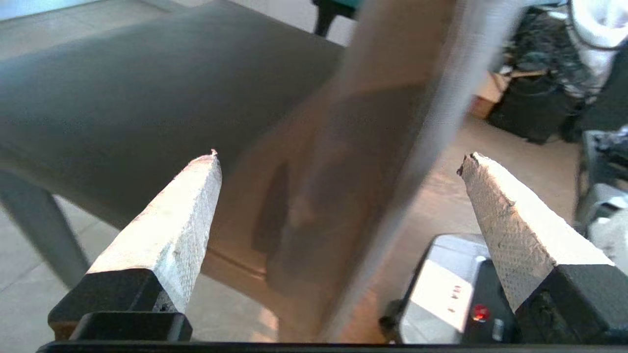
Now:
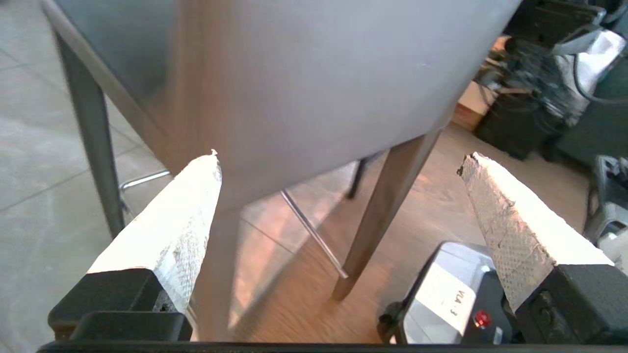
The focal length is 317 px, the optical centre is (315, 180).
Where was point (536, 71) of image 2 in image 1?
[550, 50]
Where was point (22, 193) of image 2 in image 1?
[36, 254]
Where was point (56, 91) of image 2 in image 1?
hidden
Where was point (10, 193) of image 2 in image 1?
[23, 256]
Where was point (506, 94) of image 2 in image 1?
[519, 78]
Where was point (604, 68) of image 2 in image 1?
[622, 41]
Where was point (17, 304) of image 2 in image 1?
out of view
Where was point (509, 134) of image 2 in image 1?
[525, 119]
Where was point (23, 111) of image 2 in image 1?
hidden
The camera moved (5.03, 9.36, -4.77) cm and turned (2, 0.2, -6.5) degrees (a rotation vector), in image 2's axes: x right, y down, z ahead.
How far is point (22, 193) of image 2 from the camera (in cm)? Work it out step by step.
Same point in image 1: (36, 254)
Lens distortion: small
With the camera's turn undone = (36, 254) rotated by (-2, -0.2, 6.5) degrees = (25, 233)
Disparity in y = 233 − 193 = 40 px
Pixels from centre = 233 − 180 = 53 px
Depth = (focal length × move down − pixels from centre × move ahead) / disparity = (317 × 9.36 − 53 × (-4.77)) / 40 = (2967.12 − (-252.81)) / 40 = 3219.93 / 40 = 80.5 cm
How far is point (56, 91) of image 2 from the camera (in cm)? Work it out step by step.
Same point in image 1: hidden, so can't triangulate
Depth ≈ 109.2 cm
